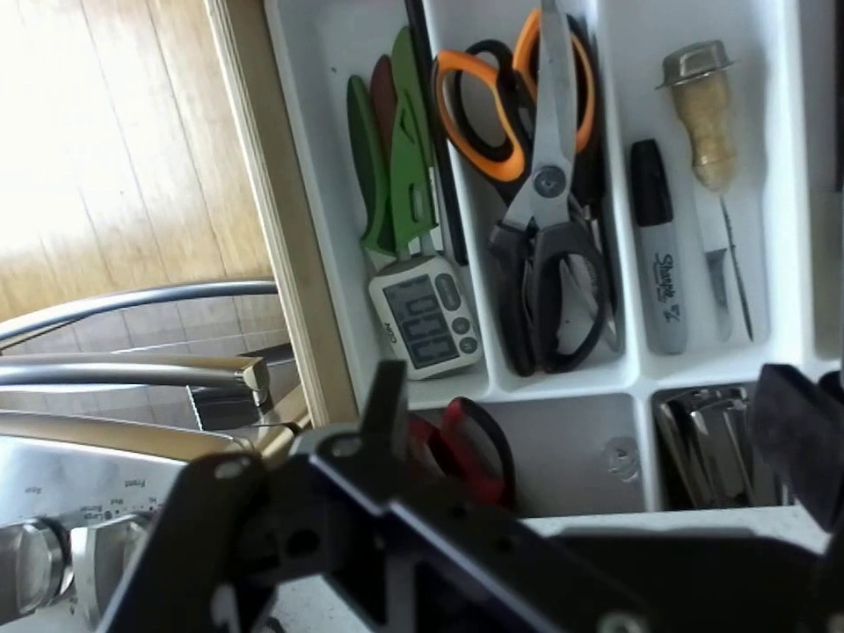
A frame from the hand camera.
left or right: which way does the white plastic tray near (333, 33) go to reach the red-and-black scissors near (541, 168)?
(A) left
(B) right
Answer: (B)
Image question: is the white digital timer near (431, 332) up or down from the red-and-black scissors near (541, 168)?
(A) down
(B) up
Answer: (A)
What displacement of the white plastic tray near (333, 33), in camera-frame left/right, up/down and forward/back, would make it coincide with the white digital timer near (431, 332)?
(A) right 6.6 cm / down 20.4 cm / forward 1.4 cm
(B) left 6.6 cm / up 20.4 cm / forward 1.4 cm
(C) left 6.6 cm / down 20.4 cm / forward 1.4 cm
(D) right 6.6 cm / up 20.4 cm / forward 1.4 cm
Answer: (A)
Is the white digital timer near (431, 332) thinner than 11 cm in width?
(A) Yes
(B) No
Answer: (A)
